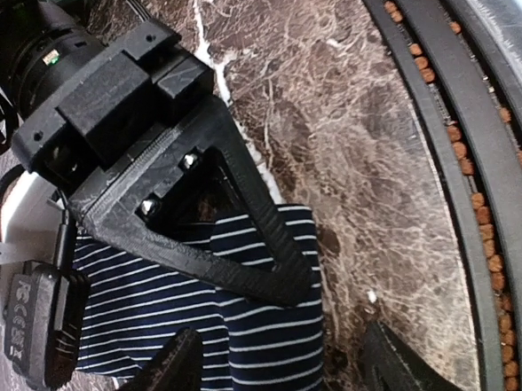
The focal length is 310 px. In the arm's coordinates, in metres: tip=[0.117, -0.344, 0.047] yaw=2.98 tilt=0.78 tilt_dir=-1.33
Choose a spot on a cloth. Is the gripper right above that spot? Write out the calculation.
Cloth: at (249, 339)
Spot straight below the gripper: (292, 335)
Offset right in the image ≈ -0.015 m
Offset up in the image ≈ -0.001 m
Image right, in the arm's axes = (cos(yaw), sin(yaw)) = (cos(2.98), sin(2.98)) = (-0.987, 0.161)
Image up, in the arm's axes = (-sin(yaw), cos(yaw)) = (-0.161, -0.987)
Move = offset right × image right + offset up × image up = -0.015 × (-0.987, 0.161) + (-0.001) × (-0.161, -0.987) = (0.015, -0.001) m
Goal = tip + move = (0.117, -0.344) + (0.015, -0.001) = (0.132, -0.345) m
Length of the move = √(0.015² + (-0.001)²) = 0.015 m
Lined up (within 0.02 m)? 0.015 < 0.02, so yes
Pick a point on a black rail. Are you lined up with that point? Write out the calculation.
Black rail: at (479, 169)
Spot straight below the gripper: (292, 335)
Offset right in the image ≈ 0.080 m
Offset up in the image ≈ 0.062 m
Image right, in the arm's axes = (cos(yaw), sin(yaw)) = (cos(2.98), sin(2.98)) = (-0.987, 0.161)
Image up, in the arm's axes = (-sin(yaw), cos(yaw)) = (-0.161, -0.987)
Move = offset right × image right + offset up × image up = 0.080 × (-0.987, 0.161) + 0.062 × (-0.161, -0.987) = (-0.089, -0.048) m
Goal = tip + move = (0.117, -0.344) + (-0.089, -0.048) = (0.028, -0.392) m
Length of the move = √((-0.089)² + (-0.048)²) = 0.101 m
Lined up (within 0.02 m)? 0.101 ≥ 0.02, so no
